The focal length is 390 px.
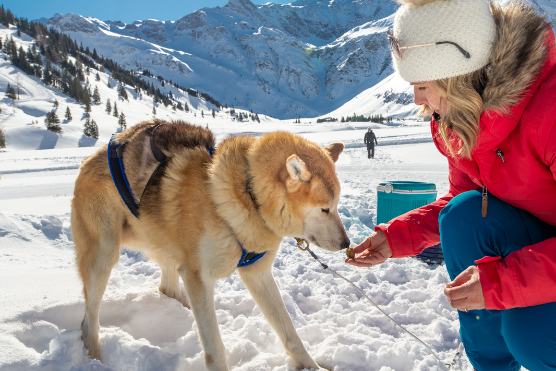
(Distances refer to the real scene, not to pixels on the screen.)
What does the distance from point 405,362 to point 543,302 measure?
111 cm

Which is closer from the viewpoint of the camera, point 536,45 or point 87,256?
point 536,45

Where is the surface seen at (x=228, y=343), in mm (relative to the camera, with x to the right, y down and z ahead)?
(-334, 1117, 2827)

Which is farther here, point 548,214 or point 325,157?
point 325,157

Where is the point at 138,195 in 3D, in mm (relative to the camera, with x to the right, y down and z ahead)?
(-957, 73, 2868)

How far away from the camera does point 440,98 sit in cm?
182

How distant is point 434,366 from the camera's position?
2.24m

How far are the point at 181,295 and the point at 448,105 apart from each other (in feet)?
9.09

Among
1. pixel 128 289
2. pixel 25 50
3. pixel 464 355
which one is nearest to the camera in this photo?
pixel 464 355

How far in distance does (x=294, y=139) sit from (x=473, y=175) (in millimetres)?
1199

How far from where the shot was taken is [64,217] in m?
5.78

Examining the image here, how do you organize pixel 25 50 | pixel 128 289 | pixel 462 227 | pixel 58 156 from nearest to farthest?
pixel 462 227
pixel 128 289
pixel 58 156
pixel 25 50

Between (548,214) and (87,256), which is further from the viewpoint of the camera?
(87,256)

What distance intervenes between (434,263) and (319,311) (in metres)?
1.45

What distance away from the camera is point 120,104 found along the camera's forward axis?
75.8 meters

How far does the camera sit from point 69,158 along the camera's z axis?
24.8 metres

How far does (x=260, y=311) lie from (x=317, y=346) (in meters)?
0.55

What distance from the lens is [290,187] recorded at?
2.45 m

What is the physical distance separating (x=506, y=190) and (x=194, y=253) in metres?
1.84

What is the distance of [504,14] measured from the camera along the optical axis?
5.43 ft

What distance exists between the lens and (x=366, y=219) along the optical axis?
578 centimetres

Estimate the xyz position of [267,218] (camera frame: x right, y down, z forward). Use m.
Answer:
(-0.06, 0.21, 2.50)

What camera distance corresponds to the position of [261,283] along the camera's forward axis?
2.70 metres
